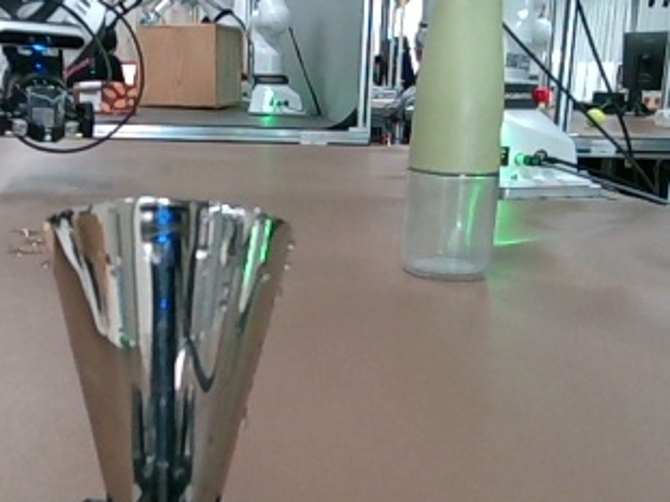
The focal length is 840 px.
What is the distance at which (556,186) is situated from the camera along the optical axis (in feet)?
3.807

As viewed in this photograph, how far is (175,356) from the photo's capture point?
12.7 cm

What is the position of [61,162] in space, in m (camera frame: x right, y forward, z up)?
(-0.446, 1.313, 0.144)

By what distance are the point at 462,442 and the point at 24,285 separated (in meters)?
0.341

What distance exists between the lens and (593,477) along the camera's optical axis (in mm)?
348

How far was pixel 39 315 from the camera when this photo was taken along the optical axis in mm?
501

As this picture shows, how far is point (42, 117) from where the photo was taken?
103.5cm

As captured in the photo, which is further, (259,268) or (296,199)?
(296,199)

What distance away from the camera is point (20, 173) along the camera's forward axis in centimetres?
116.7

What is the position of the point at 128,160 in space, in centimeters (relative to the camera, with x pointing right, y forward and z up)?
(-35.6, 140.1, 15.6)

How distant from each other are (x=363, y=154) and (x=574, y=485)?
1.399 meters

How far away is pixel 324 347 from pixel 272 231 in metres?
0.351

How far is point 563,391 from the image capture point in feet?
1.451

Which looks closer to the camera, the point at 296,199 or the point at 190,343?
the point at 190,343

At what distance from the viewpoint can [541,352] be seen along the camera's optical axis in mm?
500

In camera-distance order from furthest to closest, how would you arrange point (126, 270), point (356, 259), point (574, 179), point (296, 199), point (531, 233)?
1. point (574, 179)
2. point (296, 199)
3. point (531, 233)
4. point (356, 259)
5. point (126, 270)

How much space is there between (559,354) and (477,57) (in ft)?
0.807

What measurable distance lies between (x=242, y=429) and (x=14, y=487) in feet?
0.341

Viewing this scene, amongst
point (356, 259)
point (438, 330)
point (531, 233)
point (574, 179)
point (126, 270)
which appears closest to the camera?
point (126, 270)

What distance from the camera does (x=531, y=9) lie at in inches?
46.13

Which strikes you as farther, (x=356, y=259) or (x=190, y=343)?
(x=356, y=259)

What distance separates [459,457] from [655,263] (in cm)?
48.2

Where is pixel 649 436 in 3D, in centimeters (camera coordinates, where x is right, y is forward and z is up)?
(13.7, 39.2, -8.2)
